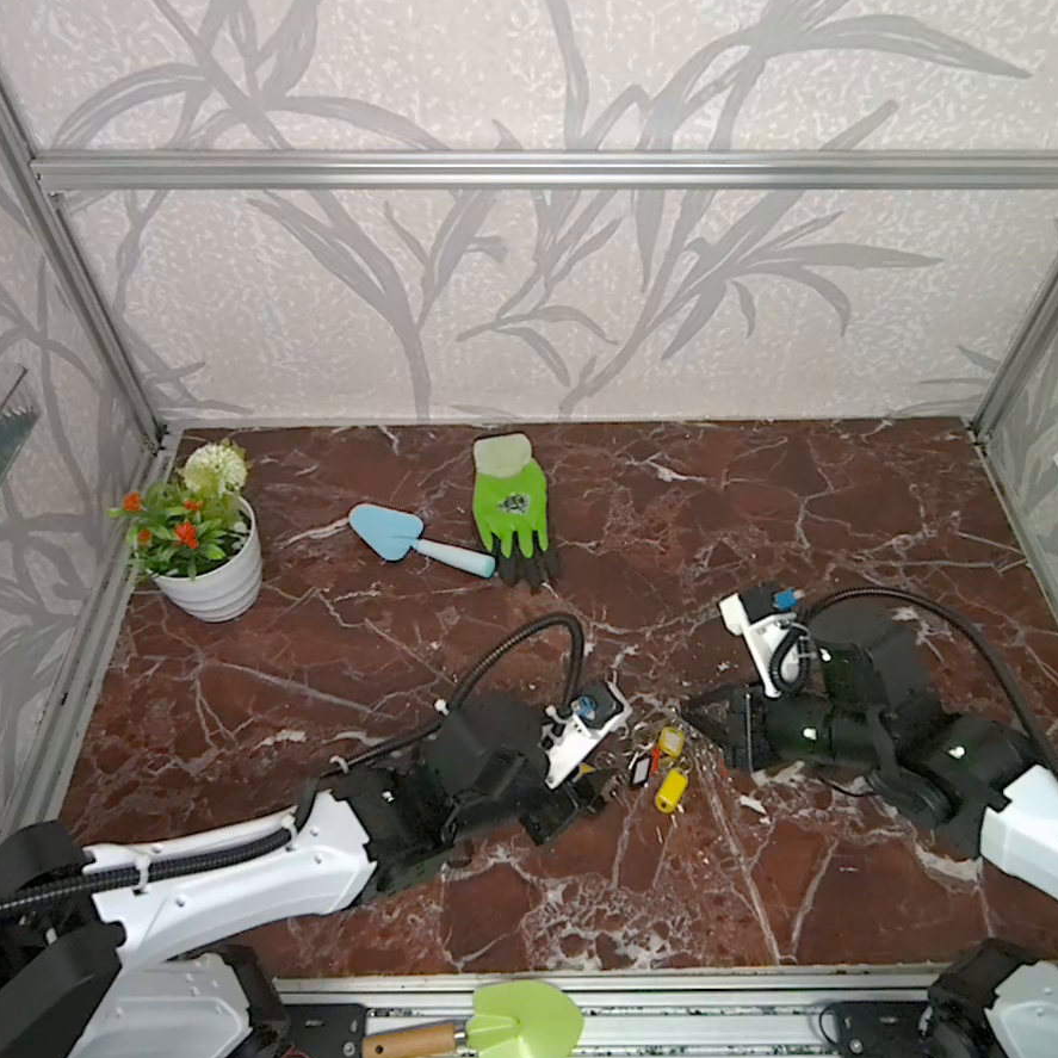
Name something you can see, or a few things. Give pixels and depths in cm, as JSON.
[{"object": "potted flower plant", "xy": [193, 534], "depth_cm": 91.8}, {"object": "green work glove", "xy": [511, 494], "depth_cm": 113.5}, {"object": "green shovel wooden handle", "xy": [517, 1031], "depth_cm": 75.2}]
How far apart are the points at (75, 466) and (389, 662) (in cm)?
47.7
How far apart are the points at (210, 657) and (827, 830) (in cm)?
69.0
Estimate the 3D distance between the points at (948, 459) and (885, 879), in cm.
59.2
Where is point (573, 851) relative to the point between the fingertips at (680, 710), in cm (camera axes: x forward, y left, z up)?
7.8, 9.2, -15.7
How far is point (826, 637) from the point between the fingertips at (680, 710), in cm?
19.8
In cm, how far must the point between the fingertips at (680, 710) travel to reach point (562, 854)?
20.5
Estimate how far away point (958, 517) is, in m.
1.133
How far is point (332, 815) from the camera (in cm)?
58.0
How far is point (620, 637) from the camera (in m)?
1.021
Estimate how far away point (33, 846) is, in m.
0.453
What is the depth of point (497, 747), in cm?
61.4
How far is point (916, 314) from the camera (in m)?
1.141
